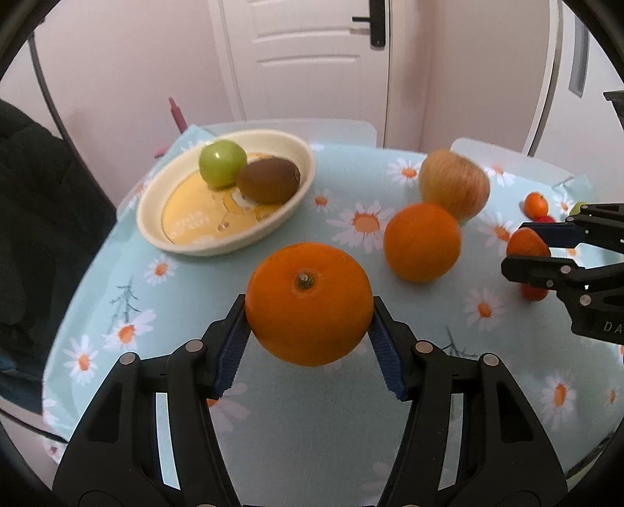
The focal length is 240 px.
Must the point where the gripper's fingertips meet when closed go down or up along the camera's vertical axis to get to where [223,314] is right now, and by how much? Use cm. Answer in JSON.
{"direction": "down", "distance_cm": 2.2}

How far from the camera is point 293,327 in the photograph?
82mm

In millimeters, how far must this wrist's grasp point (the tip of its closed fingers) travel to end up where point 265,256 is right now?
82

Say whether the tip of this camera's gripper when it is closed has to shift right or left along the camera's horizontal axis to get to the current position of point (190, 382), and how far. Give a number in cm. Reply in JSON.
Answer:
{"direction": "left", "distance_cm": 3.5}

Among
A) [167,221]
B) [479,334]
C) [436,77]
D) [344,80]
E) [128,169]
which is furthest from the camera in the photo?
[344,80]

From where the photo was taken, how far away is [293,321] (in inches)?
3.23

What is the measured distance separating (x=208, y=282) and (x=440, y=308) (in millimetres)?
186

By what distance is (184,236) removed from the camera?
0.214 meters

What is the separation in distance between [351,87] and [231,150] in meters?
0.975

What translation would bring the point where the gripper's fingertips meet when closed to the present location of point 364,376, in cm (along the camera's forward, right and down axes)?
(0.1, 3.5, 5.3)

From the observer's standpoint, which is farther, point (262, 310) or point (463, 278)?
point (463, 278)

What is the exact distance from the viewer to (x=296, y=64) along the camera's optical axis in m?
0.896

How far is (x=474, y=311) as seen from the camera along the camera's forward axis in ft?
0.488

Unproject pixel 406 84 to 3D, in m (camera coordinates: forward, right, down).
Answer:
(0.864, 0.437, -0.698)

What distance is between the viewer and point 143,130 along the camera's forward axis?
615mm

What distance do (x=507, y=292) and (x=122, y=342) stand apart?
0.340 m

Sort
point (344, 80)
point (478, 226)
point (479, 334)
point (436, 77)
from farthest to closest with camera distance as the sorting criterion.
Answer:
point (344, 80)
point (436, 77)
point (478, 226)
point (479, 334)

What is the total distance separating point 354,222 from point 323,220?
0.094ft

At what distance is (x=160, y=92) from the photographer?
2.078 ft

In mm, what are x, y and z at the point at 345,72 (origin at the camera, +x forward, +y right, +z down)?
(892, 157, -750)

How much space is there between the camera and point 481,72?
0.369m

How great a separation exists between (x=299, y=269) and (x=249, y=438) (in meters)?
0.119

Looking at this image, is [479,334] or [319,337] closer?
[319,337]

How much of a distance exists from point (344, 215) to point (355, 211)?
0.012 m

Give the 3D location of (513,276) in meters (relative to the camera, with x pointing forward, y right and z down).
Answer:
(0.114, 0.132, 0.025)

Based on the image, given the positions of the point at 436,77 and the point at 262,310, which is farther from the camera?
the point at 436,77

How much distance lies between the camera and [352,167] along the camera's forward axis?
27.2 cm
